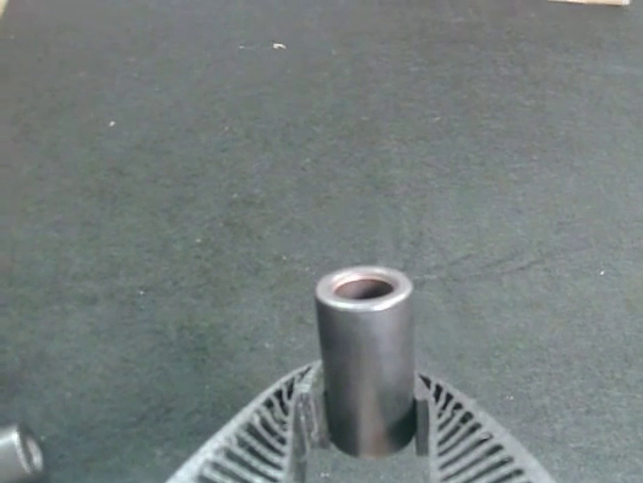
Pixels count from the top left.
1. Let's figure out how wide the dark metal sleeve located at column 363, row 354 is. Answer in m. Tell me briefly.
Looks like 0.019 metres.
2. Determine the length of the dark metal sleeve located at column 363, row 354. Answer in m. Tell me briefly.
I make the dark metal sleeve located at column 363, row 354 about 0.041 metres.
